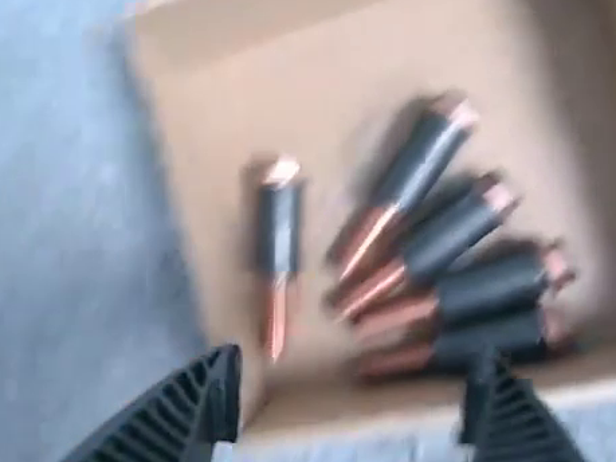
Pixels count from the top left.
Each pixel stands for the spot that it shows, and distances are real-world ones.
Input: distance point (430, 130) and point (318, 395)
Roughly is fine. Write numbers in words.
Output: ten centimetres
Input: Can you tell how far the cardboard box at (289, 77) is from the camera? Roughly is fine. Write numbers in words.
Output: twenty-four centimetres
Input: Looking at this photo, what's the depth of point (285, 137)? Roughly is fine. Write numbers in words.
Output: twenty-three centimetres
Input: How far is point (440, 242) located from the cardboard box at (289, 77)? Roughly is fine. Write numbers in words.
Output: nine centimetres
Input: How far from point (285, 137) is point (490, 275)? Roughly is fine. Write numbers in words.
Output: nine centimetres
